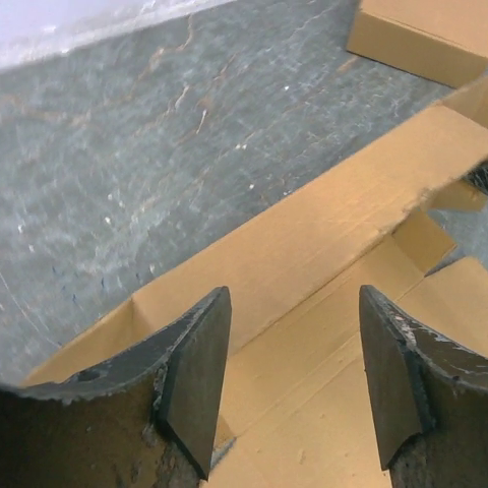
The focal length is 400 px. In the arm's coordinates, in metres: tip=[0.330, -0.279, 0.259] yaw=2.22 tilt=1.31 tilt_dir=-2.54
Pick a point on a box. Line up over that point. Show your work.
Box: pixel (354, 229)
Going straight down, the gripper lands at: (273, 323)
Offset right in the image ≈ 0.045 m
Offset up in the image ≈ 0.055 m
Image right, in the arm's axes = (cos(yaw), sin(yaw)) = (cos(2.22), sin(2.22)) = (-0.605, 0.797)
Image up, in the arm's axes = (-sin(yaw), cos(yaw)) = (-0.797, -0.605)
Move = offset right * image right + offset up * image up = 0.045 * (-0.605, 0.797) + 0.055 * (-0.797, -0.605) = (-0.071, 0.003) m
Target = tip + move = (0.330, -0.279) + (-0.071, 0.003) = (0.259, -0.276) m
Length of the move = sqrt((-0.071)^2 + 0.003^2) = 0.071 m
Lined up before moving (within 0.02 m)? 0.071 >= 0.02, so no
